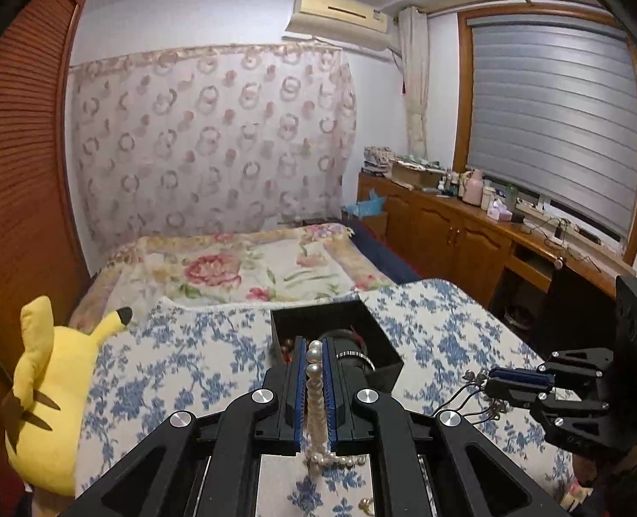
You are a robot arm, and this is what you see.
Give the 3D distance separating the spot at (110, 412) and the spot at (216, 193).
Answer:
About 1.93m apart.
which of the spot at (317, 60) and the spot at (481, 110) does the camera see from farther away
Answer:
My answer is the spot at (317, 60).
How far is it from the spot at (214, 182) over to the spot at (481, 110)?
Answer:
The distance is about 2.14m.
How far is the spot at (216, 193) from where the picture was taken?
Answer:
Around 1.92m.
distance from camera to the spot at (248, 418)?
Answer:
Approximately 0.07m.
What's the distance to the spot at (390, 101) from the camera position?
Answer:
Approximately 2.12m.
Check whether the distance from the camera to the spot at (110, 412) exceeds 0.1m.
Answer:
Yep.
